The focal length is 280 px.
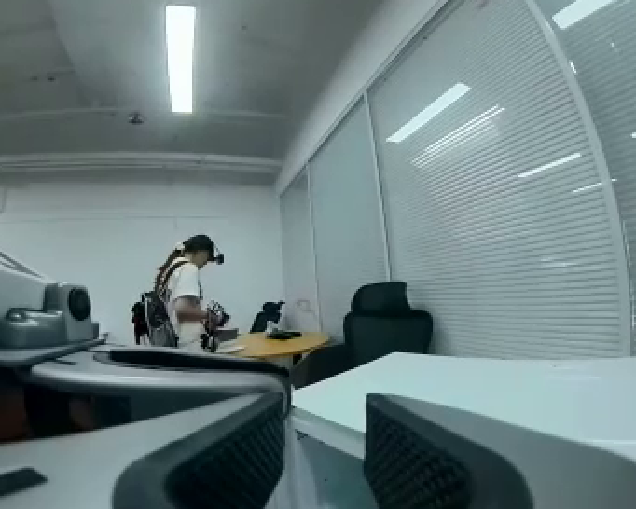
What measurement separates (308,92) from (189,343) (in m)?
2.29

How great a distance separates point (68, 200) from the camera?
8.946 feet

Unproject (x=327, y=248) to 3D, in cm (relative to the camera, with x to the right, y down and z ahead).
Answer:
(7.4, -4.3, 223.0)

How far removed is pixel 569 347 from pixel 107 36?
3649 millimetres

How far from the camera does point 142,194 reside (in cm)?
304.8

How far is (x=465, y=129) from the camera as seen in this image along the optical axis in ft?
3.24

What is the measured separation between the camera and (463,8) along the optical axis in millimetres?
886

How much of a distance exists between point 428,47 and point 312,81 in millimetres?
1431

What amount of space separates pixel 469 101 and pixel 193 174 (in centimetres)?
318.0

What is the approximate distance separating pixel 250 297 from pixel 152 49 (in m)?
2.81

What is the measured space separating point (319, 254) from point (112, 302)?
8.078 ft

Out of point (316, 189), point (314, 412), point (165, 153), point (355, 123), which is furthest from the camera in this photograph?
point (165, 153)

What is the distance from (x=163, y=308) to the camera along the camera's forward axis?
1.56m

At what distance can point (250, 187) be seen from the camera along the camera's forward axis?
136.80 inches

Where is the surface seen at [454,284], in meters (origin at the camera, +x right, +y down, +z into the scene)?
(0.562, 0.124, 1.088)

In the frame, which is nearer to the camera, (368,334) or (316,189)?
(368,334)

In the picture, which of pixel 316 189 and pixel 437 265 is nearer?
pixel 437 265

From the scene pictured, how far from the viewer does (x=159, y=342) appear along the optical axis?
145.0 centimetres

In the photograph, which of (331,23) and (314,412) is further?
(331,23)

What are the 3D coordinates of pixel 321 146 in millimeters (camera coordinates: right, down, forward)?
(28, -899, 2249)

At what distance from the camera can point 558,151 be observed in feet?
2.17

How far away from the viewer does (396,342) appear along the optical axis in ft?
4.01

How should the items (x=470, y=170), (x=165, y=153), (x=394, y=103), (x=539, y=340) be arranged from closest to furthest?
(x=539, y=340) < (x=470, y=170) < (x=394, y=103) < (x=165, y=153)
